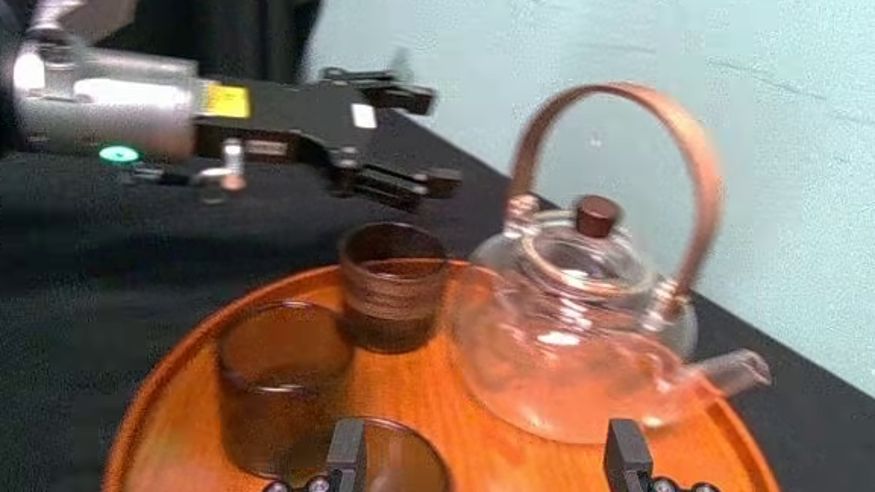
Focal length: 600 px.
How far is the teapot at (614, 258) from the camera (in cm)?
32.9
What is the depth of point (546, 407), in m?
0.314
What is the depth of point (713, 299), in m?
0.514
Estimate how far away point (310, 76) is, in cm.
102.8
